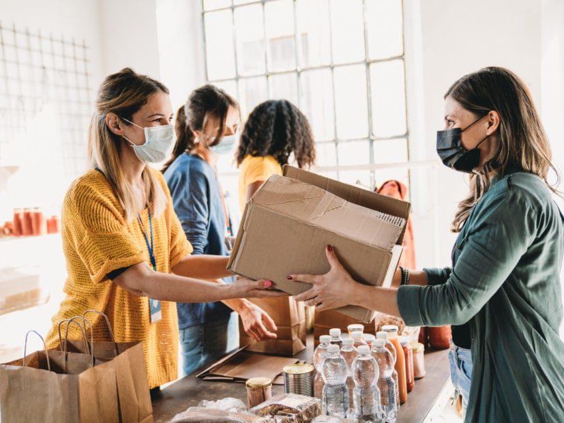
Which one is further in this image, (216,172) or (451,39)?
(451,39)

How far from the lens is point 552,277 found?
131 centimetres

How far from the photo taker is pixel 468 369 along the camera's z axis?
56.8 inches

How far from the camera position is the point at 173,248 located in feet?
6.28

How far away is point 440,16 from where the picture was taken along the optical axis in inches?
127

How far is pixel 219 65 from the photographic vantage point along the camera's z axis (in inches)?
174

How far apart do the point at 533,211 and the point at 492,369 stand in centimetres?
38

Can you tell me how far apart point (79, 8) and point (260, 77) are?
138 cm

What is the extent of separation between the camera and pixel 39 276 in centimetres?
350

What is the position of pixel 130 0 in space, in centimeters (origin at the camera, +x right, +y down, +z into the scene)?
(-111, -154, 409)

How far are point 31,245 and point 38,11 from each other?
153 cm

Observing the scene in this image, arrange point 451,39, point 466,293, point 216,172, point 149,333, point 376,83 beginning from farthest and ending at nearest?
point 376,83, point 451,39, point 216,172, point 149,333, point 466,293

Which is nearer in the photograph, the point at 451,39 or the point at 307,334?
the point at 307,334

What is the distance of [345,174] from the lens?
4.01m

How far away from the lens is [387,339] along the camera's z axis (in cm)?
157

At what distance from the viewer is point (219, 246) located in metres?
2.30

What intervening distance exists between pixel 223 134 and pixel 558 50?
1989 mm

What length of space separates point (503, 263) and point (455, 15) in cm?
238

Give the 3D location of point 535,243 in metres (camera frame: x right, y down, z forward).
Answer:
(0.58, 0.07, 1.27)

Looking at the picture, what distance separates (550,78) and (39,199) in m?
3.21

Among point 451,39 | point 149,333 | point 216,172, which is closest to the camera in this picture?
point 149,333

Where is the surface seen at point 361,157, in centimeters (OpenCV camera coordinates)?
(57, -39, 396)

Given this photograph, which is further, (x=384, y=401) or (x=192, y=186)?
(x=192, y=186)
